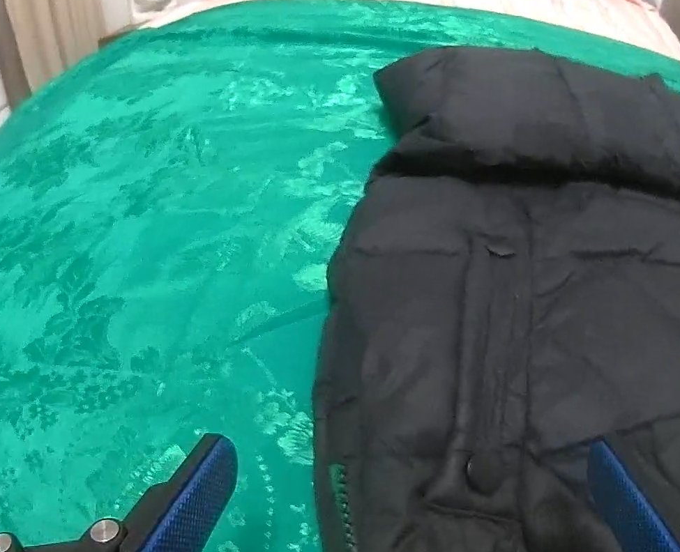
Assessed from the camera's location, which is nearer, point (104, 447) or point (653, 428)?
point (653, 428)

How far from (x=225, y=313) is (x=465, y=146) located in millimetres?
164

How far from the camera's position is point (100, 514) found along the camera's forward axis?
0.144 metres

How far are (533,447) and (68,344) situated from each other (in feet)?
0.786

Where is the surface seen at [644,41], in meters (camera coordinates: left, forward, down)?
(-0.905, 0.954, -0.782)

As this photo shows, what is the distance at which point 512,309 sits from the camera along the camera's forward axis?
0.553 feet

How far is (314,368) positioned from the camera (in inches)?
7.54

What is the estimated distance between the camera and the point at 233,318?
215mm

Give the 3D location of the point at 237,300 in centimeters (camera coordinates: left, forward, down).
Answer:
(5.5, 22.4, 1.2)

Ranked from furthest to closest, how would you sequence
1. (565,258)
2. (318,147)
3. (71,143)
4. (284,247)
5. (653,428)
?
1. (71,143)
2. (318,147)
3. (284,247)
4. (565,258)
5. (653,428)

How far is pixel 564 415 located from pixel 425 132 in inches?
7.39

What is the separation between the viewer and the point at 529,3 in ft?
3.556

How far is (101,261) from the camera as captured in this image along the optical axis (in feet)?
0.852

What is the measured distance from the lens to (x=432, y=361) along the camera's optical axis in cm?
14.7

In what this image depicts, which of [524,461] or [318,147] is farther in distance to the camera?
[318,147]

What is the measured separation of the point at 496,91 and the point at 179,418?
0.860 feet

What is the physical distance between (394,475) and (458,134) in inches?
7.70

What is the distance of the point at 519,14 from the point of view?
102.6 cm

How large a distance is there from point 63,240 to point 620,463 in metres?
0.355

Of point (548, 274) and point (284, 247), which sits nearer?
point (548, 274)

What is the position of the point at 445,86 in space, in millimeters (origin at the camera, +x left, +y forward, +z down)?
(-66, 264, -129)

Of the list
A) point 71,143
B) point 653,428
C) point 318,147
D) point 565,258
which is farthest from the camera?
point 71,143

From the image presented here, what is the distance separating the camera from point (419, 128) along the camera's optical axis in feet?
0.853
